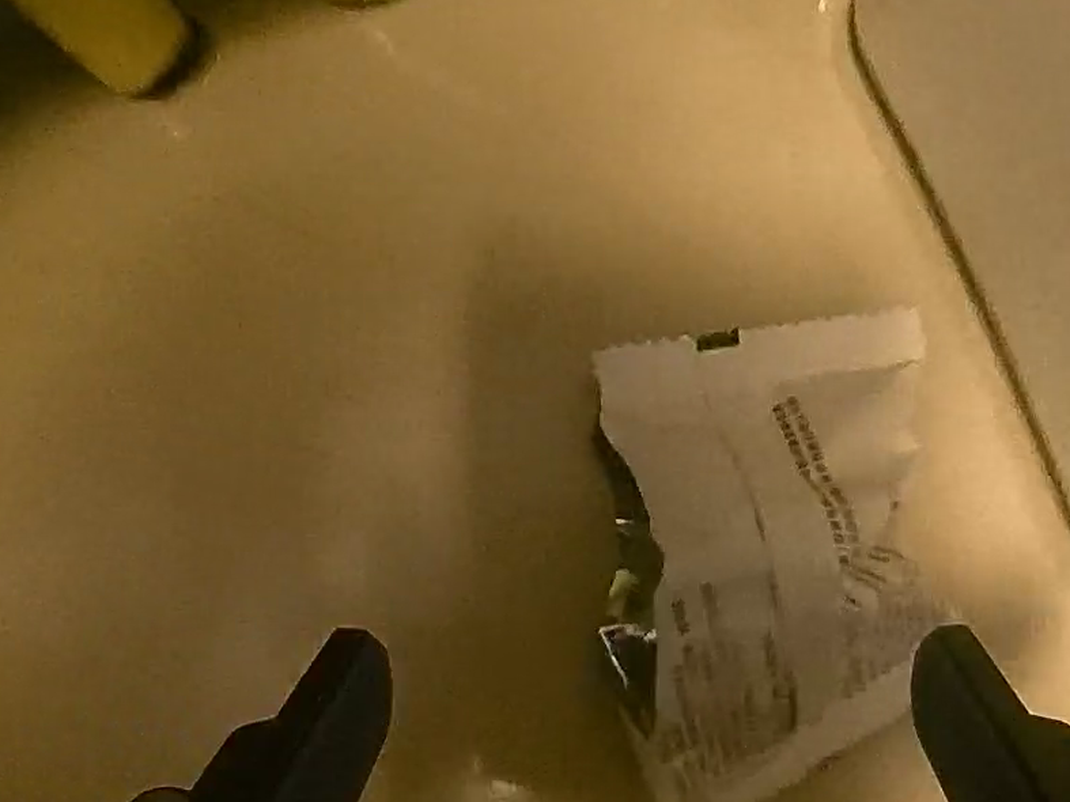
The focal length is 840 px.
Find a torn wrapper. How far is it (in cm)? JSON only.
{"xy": [770, 552], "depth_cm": 15.6}
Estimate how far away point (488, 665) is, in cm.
15.6
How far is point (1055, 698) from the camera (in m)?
0.161
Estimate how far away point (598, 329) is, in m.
0.165
